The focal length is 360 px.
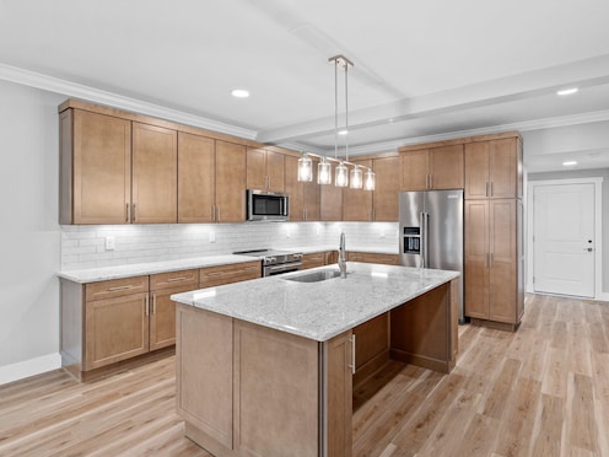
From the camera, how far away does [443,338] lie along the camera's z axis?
3110 millimetres

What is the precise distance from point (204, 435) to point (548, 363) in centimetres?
314

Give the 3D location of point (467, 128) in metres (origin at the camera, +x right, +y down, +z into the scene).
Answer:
(2.22, -1.36, 4.73)

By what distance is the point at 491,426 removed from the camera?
7.53 ft

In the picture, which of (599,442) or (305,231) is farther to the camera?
(305,231)

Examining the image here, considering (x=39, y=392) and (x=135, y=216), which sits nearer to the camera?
(x=39, y=392)

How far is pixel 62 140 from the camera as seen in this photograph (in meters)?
3.42

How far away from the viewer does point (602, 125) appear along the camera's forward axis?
156 inches

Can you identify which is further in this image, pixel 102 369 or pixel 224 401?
pixel 102 369

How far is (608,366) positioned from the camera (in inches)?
124

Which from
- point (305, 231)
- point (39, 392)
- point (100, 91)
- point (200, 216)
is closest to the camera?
point (39, 392)

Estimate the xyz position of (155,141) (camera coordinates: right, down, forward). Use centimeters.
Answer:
(-154, -90, 383)

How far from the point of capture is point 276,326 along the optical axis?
67.1 inches

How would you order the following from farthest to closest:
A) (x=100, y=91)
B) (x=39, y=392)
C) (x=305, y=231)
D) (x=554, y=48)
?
(x=305, y=231) > (x=100, y=91) > (x=39, y=392) > (x=554, y=48)

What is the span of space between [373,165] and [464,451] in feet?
14.2

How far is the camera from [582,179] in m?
5.64

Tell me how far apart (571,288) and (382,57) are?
219 inches

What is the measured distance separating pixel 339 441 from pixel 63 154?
3378mm

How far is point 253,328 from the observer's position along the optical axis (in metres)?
1.89

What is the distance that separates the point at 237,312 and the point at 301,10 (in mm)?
1803

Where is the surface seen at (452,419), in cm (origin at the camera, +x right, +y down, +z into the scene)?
(103, 132, 240)

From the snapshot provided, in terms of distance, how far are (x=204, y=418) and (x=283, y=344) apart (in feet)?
2.75

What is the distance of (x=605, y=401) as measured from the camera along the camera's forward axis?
2.57 meters
